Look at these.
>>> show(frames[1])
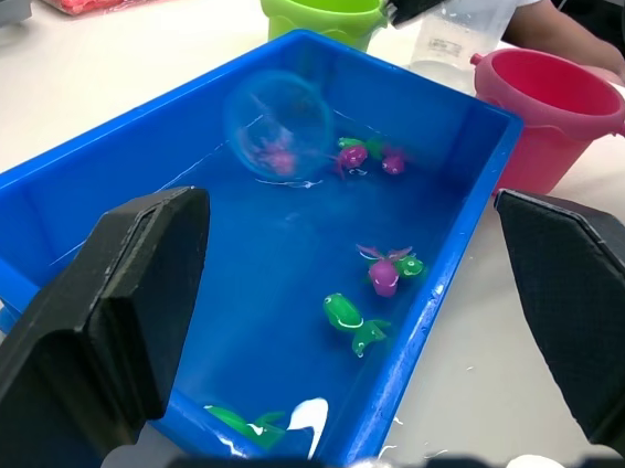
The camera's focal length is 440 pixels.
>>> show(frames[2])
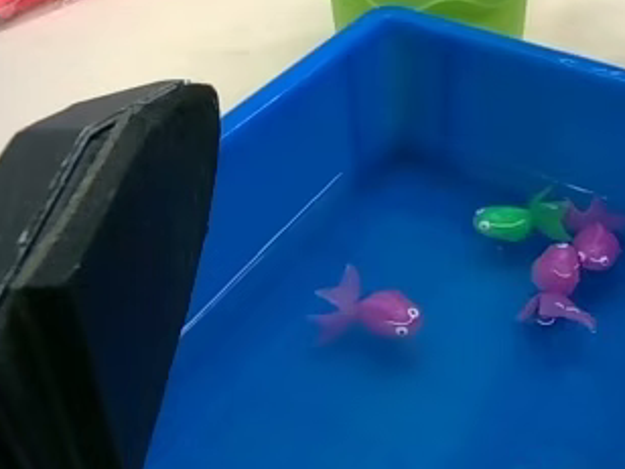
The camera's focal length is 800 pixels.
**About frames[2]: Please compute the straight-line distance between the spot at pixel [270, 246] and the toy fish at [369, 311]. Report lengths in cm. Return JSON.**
{"answer_cm": 4.5}

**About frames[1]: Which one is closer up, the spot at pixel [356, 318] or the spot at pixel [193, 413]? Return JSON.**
{"answer": "spot at pixel [193, 413]"}

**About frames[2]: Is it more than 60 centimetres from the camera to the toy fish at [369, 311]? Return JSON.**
{"answer": false}

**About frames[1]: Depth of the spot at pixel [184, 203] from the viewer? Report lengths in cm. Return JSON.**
{"answer_cm": 7.8}

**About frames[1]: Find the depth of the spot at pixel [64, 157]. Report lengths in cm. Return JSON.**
{"answer_cm": 20.0}

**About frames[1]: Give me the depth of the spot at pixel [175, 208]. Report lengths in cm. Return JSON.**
{"answer_cm": 7.4}

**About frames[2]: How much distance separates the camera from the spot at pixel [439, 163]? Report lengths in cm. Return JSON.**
{"answer_cm": 34.4}

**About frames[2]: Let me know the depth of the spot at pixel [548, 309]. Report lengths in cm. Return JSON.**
{"answer_cm": 27.5}

